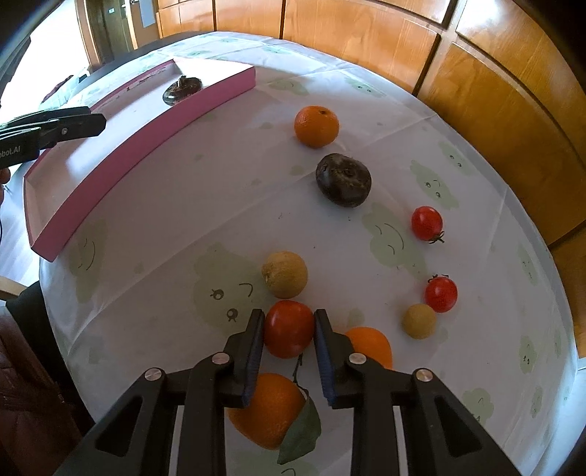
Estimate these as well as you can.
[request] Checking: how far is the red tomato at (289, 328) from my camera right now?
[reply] 10.4cm
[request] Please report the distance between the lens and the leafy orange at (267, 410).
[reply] 7.7cm
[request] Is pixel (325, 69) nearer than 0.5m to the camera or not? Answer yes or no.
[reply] Yes
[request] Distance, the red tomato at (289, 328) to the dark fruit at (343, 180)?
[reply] 10.0cm
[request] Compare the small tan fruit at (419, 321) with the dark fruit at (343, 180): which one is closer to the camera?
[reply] The small tan fruit
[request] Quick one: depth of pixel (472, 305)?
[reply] 14.4cm
